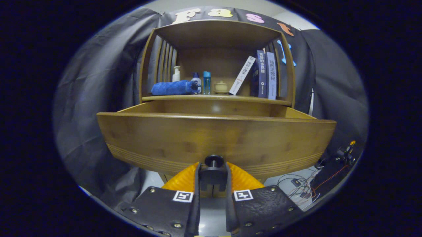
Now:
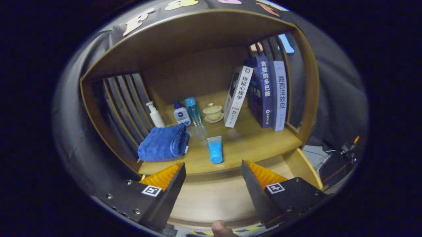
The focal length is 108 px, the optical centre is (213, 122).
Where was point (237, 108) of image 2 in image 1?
[240, 80]
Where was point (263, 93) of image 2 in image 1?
[260, 71]
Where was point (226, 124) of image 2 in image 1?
[230, 91]
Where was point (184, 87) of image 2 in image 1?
[204, 68]
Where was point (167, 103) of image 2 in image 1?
[187, 76]
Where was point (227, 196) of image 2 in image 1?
hidden
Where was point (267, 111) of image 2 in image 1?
[262, 83]
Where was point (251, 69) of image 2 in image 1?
[254, 58]
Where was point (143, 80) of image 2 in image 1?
[177, 56]
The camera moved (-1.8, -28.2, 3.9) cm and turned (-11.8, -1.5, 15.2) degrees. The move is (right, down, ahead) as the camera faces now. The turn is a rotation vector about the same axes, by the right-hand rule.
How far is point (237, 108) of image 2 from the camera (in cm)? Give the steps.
In image 1: (240, 80)
Lens distortion: too large to triangulate
Estimated depth ≈ 34.7 cm
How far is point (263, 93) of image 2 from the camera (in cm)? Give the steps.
In image 1: (260, 71)
Lens distortion: too large to triangulate
Estimated depth ≈ 27.1 cm
